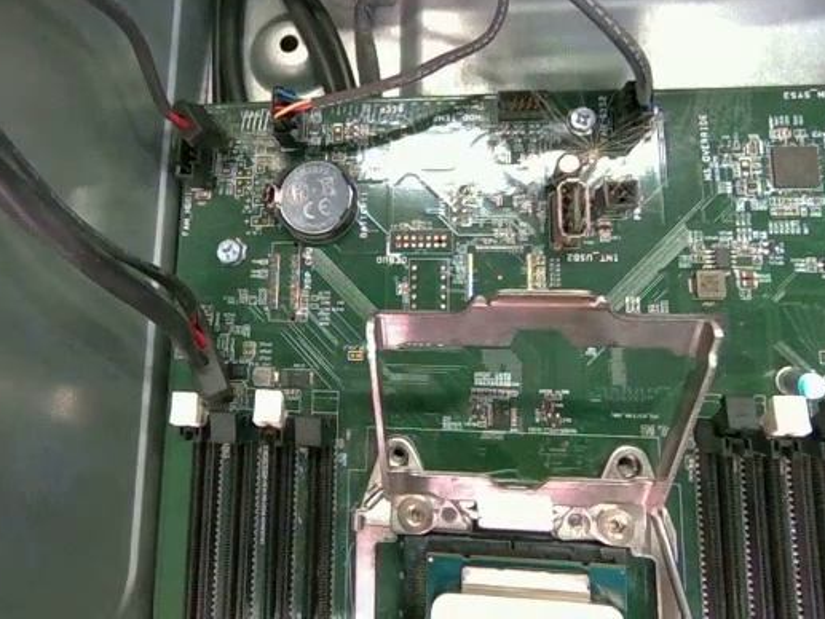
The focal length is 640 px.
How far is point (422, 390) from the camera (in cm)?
15.2
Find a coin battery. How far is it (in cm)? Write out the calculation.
Position in the image: (313, 195)
Opposite edges: (289, 229), (345, 172)
Size in pixels = √((345 − 289)² + (229 − 172)²) = 80 px
Physical size ≈ 1.9 cm
Distance = focal length × physical size / size in pixels = 640 × 1.9 / 80 = 15.2 cm
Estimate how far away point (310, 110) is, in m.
0.162
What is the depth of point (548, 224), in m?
0.156
